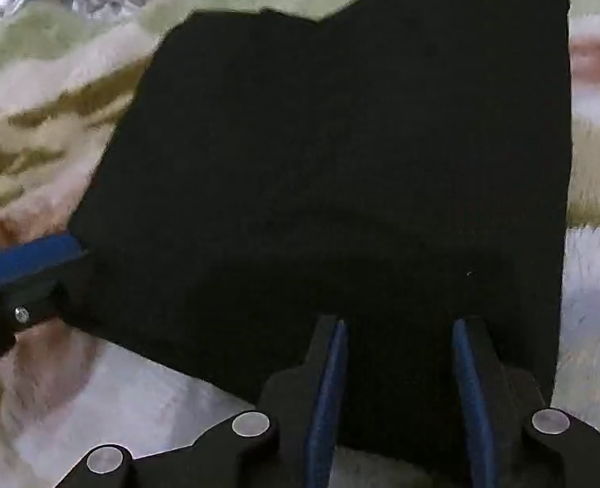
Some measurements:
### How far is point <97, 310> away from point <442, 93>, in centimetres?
Close to 15.5 cm.

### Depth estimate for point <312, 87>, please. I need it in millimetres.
About 198 mm.

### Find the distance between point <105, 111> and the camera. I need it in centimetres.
Close to 33.1 cm.

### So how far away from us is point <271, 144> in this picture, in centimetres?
It's 18.7 cm away.

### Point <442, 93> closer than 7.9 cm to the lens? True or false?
false

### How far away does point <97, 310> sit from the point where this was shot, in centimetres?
18.3 cm from the camera.

